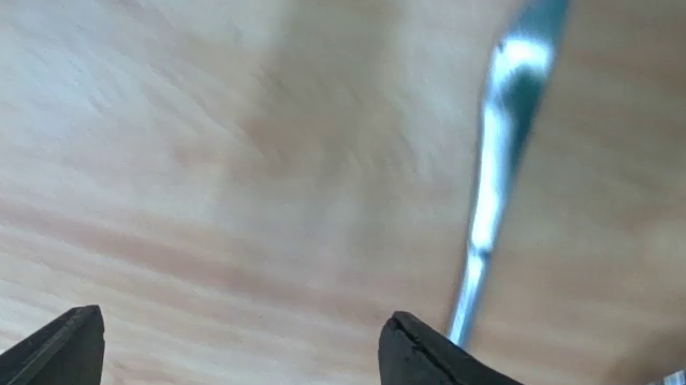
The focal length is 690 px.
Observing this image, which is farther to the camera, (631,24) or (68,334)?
(631,24)

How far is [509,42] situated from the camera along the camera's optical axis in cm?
19.6

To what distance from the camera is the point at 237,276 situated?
0.216m

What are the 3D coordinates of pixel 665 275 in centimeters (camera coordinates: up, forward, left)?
(-2.6, 22.5, -9.7)

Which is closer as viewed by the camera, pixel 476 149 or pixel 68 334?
pixel 68 334

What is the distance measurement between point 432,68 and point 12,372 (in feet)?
0.453

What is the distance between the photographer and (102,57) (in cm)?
18.9

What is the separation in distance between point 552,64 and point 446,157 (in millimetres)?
37

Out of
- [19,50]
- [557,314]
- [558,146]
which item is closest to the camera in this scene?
[19,50]

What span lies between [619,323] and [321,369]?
0.095m

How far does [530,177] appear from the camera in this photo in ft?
0.690

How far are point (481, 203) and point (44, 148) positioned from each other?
13.0cm

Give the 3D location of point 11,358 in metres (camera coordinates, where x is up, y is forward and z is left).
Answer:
(-0.027, 0.103, 0.053)

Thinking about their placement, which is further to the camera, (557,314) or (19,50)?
(557,314)

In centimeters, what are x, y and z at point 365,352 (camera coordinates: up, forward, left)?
(-5.3, 22.9, -0.7)

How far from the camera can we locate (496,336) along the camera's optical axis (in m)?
0.229

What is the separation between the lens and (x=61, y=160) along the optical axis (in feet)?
0.652

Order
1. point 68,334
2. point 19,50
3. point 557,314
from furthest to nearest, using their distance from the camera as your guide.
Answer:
point 557,314
point 19,50
point 68,334

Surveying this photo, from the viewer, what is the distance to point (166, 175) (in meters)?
0.203

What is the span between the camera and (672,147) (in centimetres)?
20.9

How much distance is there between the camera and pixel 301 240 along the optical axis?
213 mm

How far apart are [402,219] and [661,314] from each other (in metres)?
0.089
